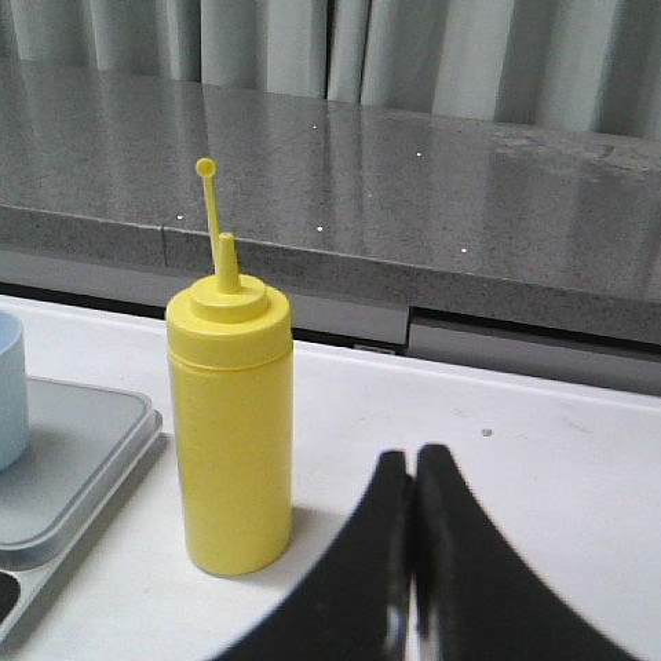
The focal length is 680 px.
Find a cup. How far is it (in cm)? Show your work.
Position in the image: (2, 400)
Edge pixels: (3, 311), (3, 468)
Apparent span = 468 - 311 = 157 px
Physical span ≈ 9.1 cm
Distance from the camera = focal length · physical span / apparent span = 680 · 9.1 / 157 = 39.4 cm
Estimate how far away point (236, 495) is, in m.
0.363
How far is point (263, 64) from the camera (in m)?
1.161
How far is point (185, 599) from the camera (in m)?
0.378
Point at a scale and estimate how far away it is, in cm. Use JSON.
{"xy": [91, 433], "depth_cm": 43.7}
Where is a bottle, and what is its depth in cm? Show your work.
Position in the image: (229, 322)
Edge pixels: (169, 369), (290, 363)
Apparent span = √((290 - 169)² + (369 - 363)²) = 121 px
Physical span ≈ 5.9 cm
Distance from the camera = focal length · physical span / apparent span = 680 · 5.9 / 121 = 33.2 cm
